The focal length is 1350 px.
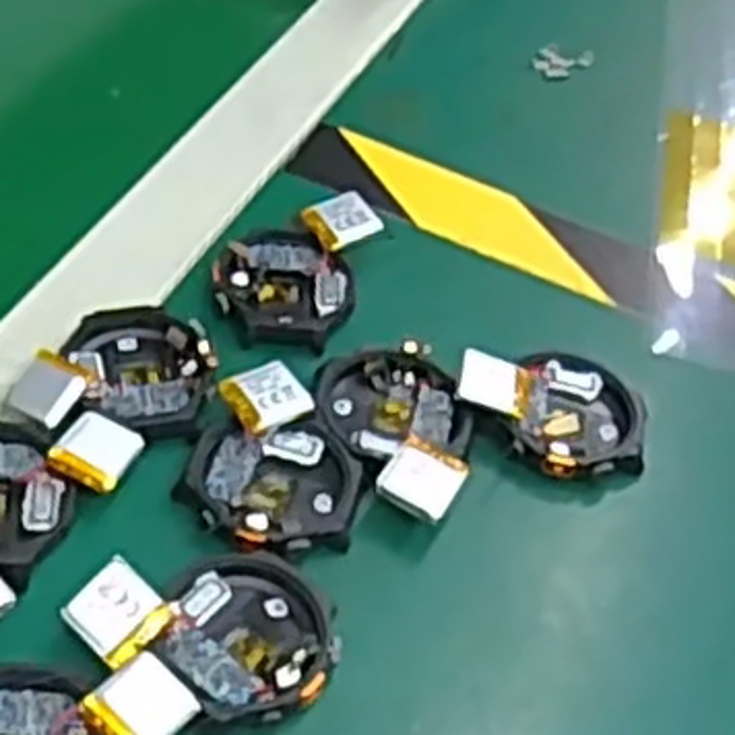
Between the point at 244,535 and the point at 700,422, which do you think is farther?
the point at 700,422

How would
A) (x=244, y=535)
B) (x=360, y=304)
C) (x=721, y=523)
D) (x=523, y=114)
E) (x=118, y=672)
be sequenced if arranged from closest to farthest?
(x=118, y=672) < (x=244, y=535) < (x=721, y=523) < (x=360, y=304) < (x=523, y=114)

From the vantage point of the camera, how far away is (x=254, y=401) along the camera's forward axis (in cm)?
41.7

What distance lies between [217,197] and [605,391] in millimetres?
161

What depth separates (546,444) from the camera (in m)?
0.431

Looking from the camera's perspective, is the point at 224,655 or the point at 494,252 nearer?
the point at 224,655

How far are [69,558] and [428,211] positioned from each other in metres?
0.213

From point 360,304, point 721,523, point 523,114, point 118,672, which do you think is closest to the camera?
point 118,672

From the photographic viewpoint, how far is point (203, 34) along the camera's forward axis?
1.034 metres

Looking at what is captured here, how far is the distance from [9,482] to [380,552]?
0.364 ft

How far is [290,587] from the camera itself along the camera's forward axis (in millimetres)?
386

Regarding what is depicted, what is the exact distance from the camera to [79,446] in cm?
39.9

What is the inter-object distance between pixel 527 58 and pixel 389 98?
7.7cm

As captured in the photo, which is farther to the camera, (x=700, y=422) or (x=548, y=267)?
(x=548, y=267)

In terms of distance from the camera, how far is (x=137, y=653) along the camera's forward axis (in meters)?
0.355

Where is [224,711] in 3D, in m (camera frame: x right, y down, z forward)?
(-0.037, 0.088, 0.353)

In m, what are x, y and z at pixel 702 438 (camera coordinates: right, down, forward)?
(0.109, 0.023, 0.451)

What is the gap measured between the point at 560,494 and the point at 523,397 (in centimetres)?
3.3

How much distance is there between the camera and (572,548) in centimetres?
42.3

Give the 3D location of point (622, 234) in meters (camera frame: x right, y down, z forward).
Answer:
(0.099, -0.052, 0.527)

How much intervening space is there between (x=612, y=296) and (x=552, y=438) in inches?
3.61

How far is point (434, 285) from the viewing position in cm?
49.1

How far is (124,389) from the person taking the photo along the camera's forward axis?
1.385ft
